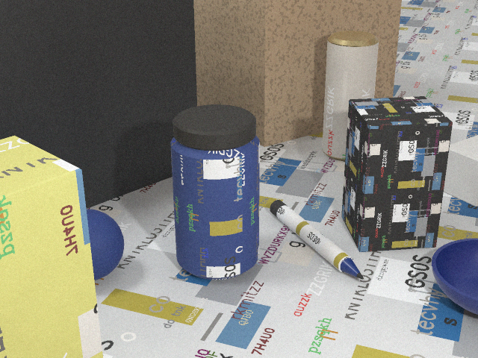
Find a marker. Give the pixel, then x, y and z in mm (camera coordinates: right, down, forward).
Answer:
[315,239], at (65, 51, 590)

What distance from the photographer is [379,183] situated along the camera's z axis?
56.7 cm

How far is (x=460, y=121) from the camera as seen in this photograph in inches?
34.40

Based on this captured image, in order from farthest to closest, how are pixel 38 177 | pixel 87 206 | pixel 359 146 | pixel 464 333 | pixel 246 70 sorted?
pixel 246 70
pixel 87 206
pixel 359 146
pixel 464 333
pixel 38 177

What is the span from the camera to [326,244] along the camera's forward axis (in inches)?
22.82

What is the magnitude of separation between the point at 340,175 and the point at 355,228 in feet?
0.461

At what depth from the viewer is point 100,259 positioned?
0.530 meters

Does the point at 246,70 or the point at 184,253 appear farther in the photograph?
the point at 246,70

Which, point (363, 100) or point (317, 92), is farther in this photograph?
point (317, 92)

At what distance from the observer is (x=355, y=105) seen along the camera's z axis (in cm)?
58.5

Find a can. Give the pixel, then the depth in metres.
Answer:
[346,83], 0.725 metres

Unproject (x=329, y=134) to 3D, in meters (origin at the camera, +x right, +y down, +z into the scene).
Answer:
(0.099, -0.048, 0.760)

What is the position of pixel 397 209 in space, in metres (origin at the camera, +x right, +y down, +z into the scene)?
(0.132, 0.026, 0.579)

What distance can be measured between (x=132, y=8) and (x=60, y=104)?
10.9cm

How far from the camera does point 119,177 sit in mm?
685

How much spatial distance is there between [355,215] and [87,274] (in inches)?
11.64

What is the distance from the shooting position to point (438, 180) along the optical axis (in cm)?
57.2

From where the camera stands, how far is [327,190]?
27.62 inches

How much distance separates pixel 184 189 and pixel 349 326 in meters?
0.158
